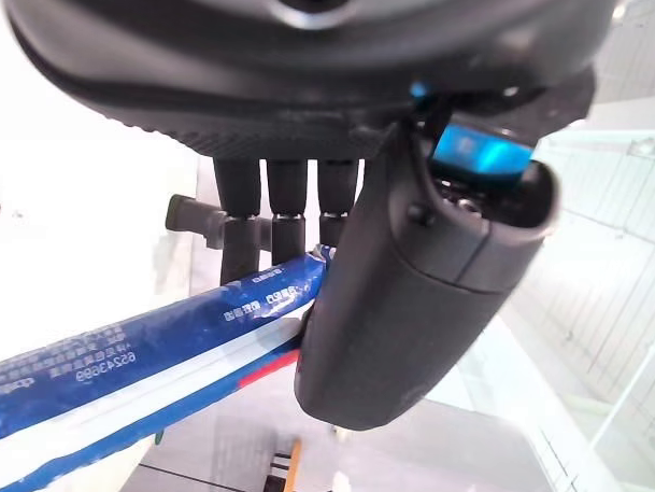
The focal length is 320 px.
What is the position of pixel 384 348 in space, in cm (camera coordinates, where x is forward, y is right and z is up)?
(6.4, 1.1, -2.0)

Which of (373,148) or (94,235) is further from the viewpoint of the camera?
(94,235)

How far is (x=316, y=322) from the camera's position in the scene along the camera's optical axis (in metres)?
0.076

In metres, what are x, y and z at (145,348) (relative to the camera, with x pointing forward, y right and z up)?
(0.079, -0.045, -0.026)

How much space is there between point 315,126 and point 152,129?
3.7 cm

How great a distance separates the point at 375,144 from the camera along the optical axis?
6.7 cm

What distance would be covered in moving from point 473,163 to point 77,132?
38.1 centimetres

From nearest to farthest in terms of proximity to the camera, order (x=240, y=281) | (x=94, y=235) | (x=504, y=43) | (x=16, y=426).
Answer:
(x=504, y=43)
(x=16, y=426)
(x=240, y=281)
(x=94, y=235)

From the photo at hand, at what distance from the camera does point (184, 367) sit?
81 millimetres

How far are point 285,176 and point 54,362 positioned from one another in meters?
0.093

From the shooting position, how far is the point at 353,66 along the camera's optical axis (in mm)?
46

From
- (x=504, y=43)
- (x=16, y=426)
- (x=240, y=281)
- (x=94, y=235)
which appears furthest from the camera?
(x=94, y=235)

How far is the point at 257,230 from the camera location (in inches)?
5.63

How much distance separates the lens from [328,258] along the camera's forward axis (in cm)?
12.6

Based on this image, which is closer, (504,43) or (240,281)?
(504,43)

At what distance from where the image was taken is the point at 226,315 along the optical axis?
92 millimetres

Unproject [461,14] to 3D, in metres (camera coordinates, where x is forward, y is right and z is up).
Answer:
(0.041, 0.016, 0.028)

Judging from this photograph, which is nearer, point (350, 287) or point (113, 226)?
point (350, 287)

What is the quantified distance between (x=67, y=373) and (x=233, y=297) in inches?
1.65

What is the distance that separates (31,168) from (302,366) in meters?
0.328

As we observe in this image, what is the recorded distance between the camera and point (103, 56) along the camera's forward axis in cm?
5.5

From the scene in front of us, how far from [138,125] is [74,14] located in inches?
0.82

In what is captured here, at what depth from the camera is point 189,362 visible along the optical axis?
82mm
